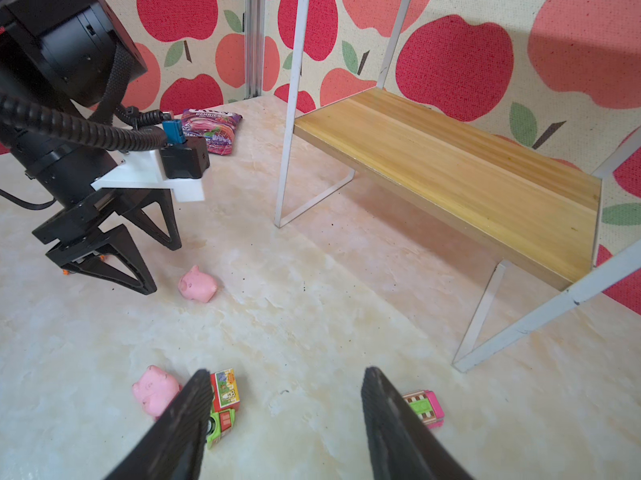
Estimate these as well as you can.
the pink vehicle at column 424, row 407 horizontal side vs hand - right
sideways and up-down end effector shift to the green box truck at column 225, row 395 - left 53 millimeters, down 145 millimeters
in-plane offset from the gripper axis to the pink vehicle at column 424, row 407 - right 127 millimeters, down 158 millimeters
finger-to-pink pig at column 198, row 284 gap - 251 millimeters
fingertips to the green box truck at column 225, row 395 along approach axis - 90 millimeters
